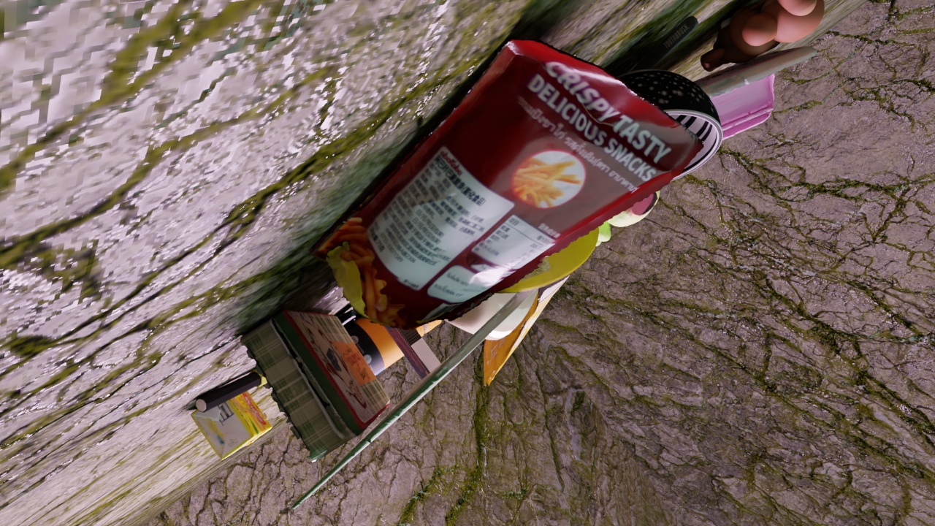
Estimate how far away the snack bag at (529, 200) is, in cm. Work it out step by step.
Endpoints: (611, 74), (377, 322)
Real span ≈ 19.5 cm
Span in the image = sqrt((611 - 377)^2 + (322 - 74)^2) = 341 px
Focal length ≈ 670 px
Depth = focal length * real span / span in the image = 670 * 19.5 / 341 = 38.3 cm
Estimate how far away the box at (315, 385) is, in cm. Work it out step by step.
Endpoints: (279, 313), (354, 437)
Real span ≈ 12.8 cm
Span in the image = sqrt((354 - 279)^2 + (437 - 313)^2) = 145 px
Depth = focal length * real span / span in the image = 670 * 12.8 / 145 = 59.1 cm
